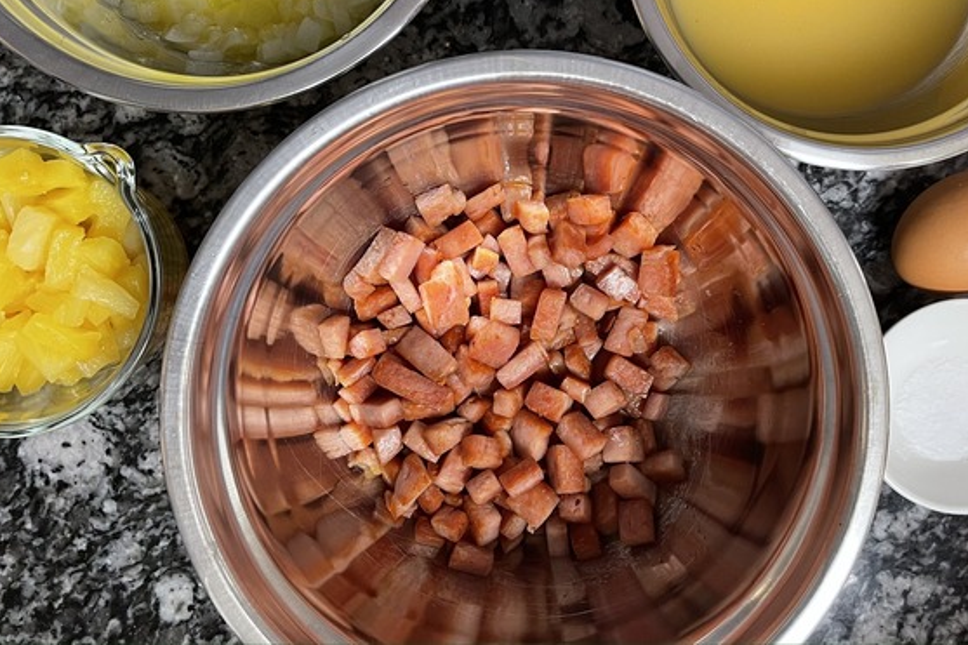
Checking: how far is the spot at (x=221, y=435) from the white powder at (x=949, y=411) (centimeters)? 26 cm
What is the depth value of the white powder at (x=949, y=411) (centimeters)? 47 cm
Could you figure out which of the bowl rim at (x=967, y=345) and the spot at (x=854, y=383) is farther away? The bowl rim at (x=967, y=345)
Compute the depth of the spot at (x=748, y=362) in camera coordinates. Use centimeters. 42 cm
